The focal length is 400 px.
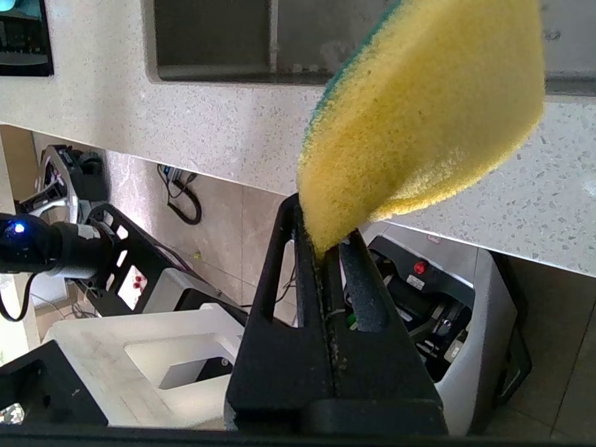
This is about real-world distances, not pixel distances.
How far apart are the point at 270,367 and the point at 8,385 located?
303mm

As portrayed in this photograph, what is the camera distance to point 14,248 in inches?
19.07

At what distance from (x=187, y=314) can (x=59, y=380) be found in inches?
7.18

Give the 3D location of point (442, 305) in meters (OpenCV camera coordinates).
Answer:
(0.352, 0.201, 1.001)

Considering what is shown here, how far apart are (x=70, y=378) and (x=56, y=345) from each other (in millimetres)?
35

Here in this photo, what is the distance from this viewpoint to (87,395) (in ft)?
0.88

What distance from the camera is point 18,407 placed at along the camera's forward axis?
0.932ft

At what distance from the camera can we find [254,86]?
38.2 centimetres

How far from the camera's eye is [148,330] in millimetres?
378

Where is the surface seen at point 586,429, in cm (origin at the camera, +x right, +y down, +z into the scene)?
(69.2, 49.6, 99.1)

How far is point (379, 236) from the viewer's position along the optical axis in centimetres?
110.6

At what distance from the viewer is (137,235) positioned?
60.7 centimetres

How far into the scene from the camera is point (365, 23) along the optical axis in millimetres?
540

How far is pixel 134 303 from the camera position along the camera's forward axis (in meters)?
0.58

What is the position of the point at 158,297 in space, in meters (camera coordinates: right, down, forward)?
(-0.199, 0.105, 0.553)
